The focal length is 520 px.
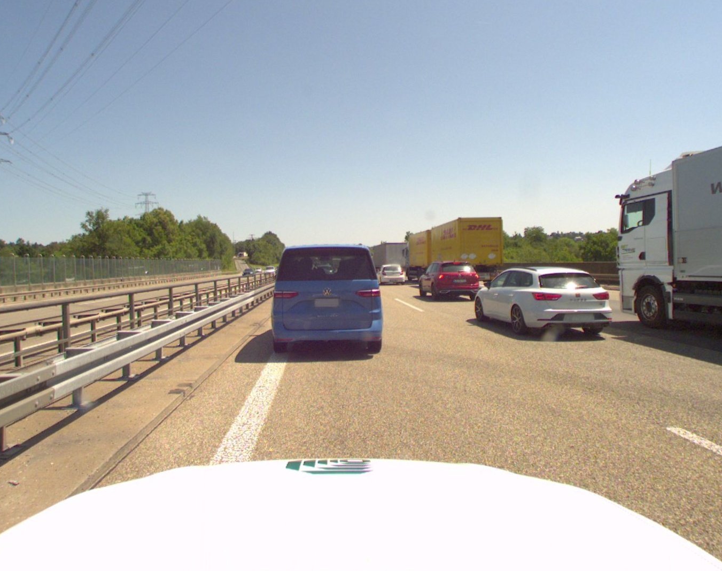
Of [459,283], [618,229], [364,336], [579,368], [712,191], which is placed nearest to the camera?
[579,368]

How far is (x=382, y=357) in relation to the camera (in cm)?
846

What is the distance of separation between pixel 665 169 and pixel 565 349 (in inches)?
225

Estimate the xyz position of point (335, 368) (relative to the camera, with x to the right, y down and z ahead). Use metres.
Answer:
(-0.42, 1.22, 7.86)

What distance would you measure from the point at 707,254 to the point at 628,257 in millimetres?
2673

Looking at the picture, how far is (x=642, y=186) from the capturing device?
41.6 ft

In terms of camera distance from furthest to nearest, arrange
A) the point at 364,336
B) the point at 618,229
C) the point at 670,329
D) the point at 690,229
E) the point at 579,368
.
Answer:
the point at 618,229 > the point at 670,329 > the point at 690,229 > the point at 364,336 > the point at 579,368

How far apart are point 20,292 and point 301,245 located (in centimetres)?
3967

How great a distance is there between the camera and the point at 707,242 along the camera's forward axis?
10551mm

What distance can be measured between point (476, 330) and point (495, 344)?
192 centimetres

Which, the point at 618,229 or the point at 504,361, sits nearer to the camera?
the point at 504,361

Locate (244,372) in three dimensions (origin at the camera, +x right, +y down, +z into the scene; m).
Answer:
(-1.69, 1.22, 7.32)

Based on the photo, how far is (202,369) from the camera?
284 inches

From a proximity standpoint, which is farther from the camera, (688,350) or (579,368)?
(688,350)

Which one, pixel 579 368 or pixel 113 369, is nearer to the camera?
pixel 113 369

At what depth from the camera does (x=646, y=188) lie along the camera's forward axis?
12528 millimetres

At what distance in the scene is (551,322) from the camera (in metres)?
10.6

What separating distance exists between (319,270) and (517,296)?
15.6ft

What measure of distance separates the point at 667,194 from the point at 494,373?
7.31 meters

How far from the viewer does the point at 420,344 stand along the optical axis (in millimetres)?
9916

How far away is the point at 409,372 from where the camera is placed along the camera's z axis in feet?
24.2

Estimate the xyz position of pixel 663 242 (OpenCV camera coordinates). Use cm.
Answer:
(656, -94, 1190)

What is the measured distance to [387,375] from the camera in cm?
719
